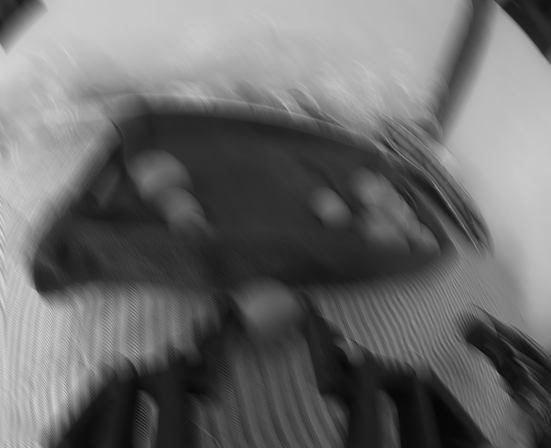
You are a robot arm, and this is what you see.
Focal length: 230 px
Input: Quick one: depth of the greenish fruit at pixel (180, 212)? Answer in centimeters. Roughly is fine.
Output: approximately 14 centimetres
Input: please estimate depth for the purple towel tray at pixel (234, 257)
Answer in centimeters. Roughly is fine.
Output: approximately 12 centimetres
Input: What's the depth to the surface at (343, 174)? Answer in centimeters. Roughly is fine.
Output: approximately 27 centimetres
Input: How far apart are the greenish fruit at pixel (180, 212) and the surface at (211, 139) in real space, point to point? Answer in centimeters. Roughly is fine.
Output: approximately 14 centimetres
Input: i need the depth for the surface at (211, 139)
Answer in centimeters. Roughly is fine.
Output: approximately 24 centimetres
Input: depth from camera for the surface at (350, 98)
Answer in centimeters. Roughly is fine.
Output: approximately 35 centimetres
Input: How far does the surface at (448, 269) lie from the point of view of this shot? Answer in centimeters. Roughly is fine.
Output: approximately 23 centimetres
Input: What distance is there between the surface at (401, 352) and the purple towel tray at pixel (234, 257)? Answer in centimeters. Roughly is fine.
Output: approximately 14 centimetres
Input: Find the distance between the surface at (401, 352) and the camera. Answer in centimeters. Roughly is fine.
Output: approximately 13 centimetres
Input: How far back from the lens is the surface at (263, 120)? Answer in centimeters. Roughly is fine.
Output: approximately 27 centimetres
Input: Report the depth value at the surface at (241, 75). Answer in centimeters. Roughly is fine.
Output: approximately 33 centimetres
